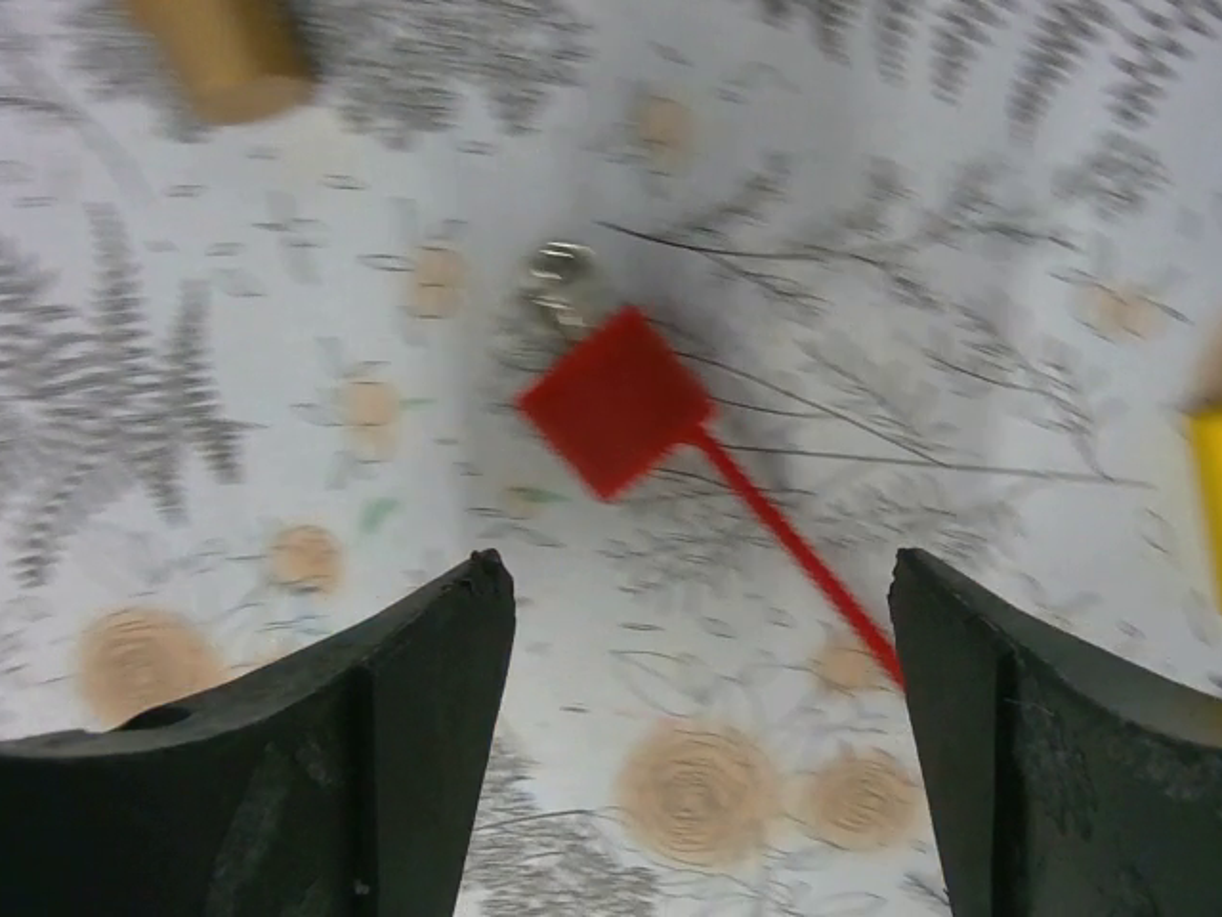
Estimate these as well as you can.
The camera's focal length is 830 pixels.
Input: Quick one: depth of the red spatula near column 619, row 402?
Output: around 17.3 cm
